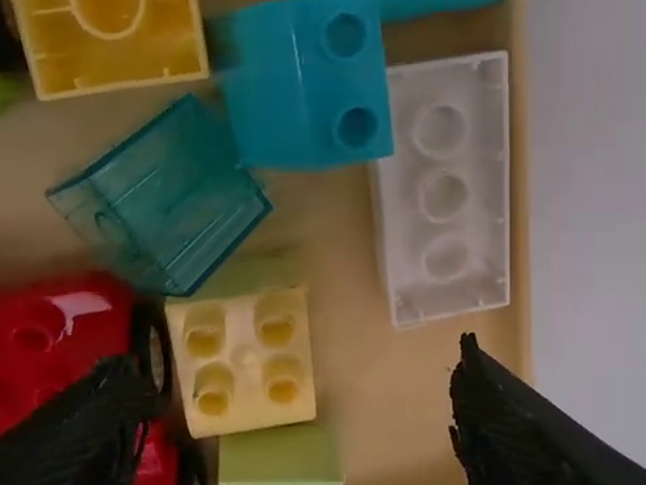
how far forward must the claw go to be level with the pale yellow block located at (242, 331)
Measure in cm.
2.3 cm along the approach axis.
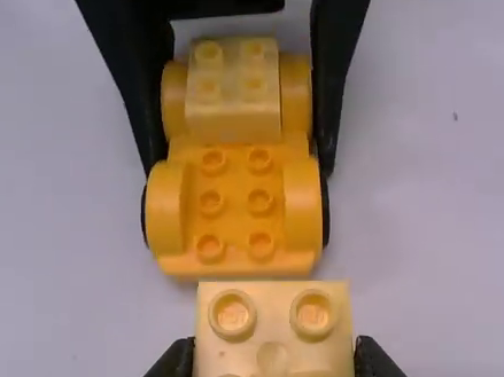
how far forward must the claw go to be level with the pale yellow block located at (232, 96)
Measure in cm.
8.1 cm along the approach axis.
